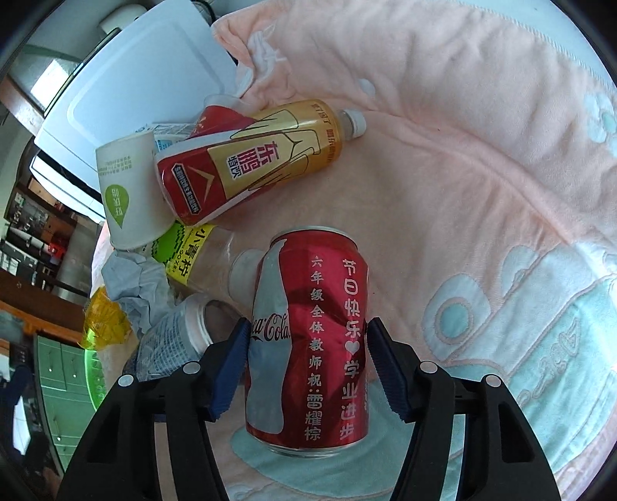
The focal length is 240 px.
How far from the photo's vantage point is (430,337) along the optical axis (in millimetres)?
116

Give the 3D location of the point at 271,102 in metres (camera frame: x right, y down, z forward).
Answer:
(-0.043, -0.194, 0.246)

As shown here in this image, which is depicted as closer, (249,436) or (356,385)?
(356,385)

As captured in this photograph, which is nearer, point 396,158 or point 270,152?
point 270,152

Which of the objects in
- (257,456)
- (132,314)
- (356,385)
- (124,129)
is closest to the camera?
(356,385)

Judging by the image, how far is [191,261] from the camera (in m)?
0.150

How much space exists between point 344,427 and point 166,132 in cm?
29.4

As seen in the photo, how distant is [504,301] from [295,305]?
12.7 centimetres

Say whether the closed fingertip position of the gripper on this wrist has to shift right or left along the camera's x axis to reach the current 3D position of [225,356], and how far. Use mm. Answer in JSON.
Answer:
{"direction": "left", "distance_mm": 32}

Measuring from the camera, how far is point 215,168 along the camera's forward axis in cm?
13.0

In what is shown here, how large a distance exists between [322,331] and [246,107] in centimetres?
19.9

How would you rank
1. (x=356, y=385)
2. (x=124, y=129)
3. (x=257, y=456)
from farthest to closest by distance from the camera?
1. (x=124, y=129)
2. (x=257, y=456)
3. (x=356, y=385)

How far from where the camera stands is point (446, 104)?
114mm

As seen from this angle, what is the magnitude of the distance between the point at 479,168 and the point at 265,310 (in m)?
0.185

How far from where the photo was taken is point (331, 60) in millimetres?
163

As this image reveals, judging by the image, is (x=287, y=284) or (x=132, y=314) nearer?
(x=287, y=284)

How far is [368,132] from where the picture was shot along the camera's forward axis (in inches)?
7.39

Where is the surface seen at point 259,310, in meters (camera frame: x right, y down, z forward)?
(-0.021, 0.024, 0.105)

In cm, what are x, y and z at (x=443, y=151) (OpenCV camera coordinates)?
(11.3, -8.8, 15.6)

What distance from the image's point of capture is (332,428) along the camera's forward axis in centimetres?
7.4

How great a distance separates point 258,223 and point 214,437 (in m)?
0.181

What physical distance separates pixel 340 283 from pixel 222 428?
143mm

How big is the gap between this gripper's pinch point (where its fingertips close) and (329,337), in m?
0.040

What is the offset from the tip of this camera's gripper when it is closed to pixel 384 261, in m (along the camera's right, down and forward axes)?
(0.049, -0.034, 0.014)

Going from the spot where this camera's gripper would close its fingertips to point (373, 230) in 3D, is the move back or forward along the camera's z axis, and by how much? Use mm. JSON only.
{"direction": "forward", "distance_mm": 25}

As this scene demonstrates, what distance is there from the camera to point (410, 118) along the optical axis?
164mm

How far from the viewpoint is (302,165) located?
159 millimetres
